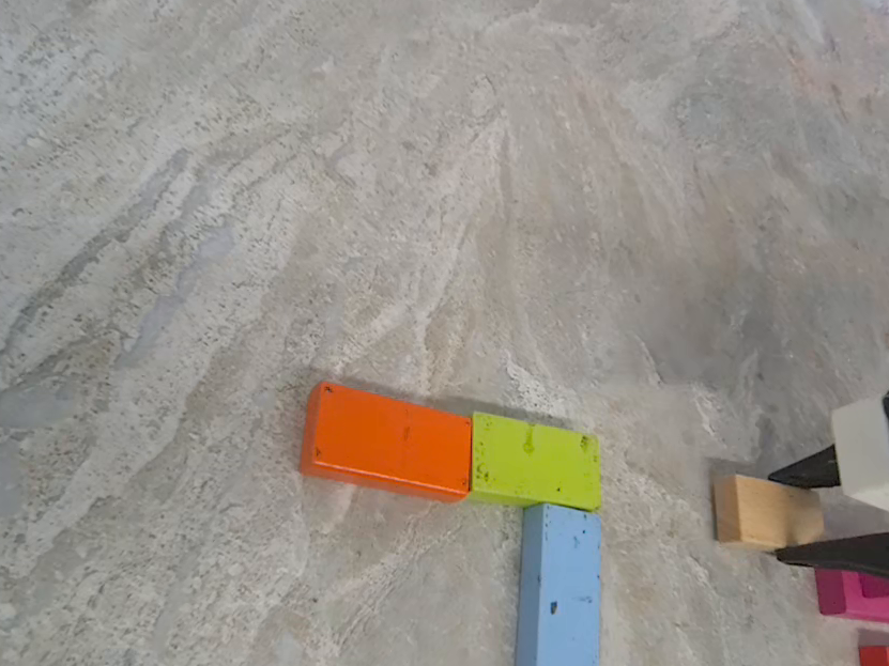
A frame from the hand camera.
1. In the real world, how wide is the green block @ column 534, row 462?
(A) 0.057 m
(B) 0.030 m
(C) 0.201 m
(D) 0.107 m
(B) 0.030 m
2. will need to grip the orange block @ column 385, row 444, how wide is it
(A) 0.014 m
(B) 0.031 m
(B) 0.031 m
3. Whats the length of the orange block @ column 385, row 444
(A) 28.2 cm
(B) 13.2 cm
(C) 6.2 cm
(C) 6.2 cm
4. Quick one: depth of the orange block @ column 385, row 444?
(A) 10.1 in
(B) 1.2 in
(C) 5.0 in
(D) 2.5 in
(A) 10.1 in
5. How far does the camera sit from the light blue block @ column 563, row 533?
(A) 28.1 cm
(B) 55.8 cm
(A) 28.1 cm
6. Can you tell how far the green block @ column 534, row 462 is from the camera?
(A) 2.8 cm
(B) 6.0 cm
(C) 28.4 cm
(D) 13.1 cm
(C) 28.4 cm
